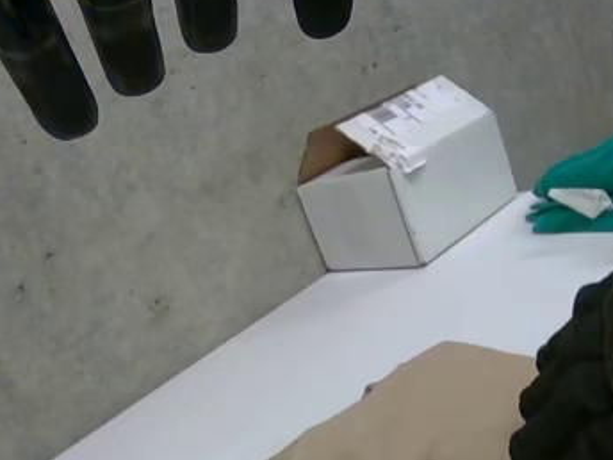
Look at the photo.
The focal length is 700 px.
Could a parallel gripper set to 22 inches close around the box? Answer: Yes
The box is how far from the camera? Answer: 28.7 inches
